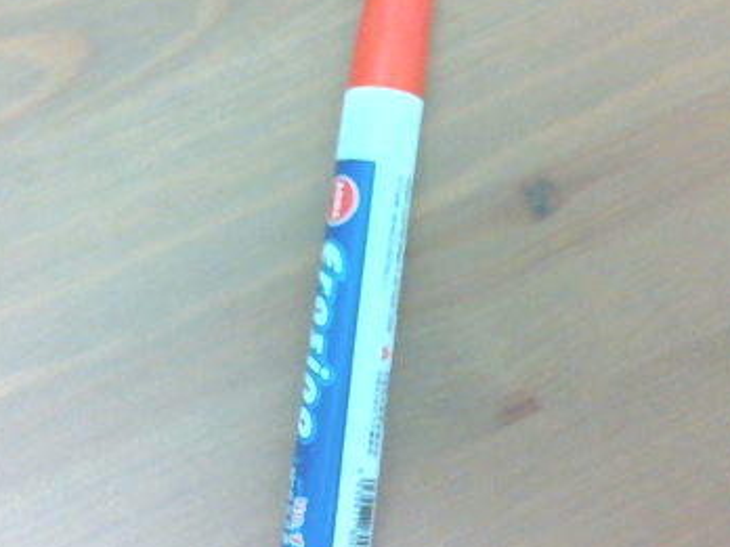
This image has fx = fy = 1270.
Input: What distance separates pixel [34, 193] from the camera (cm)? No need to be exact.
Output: 25
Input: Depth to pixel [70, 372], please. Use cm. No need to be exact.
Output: 24
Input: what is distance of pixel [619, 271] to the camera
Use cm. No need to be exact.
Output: 26
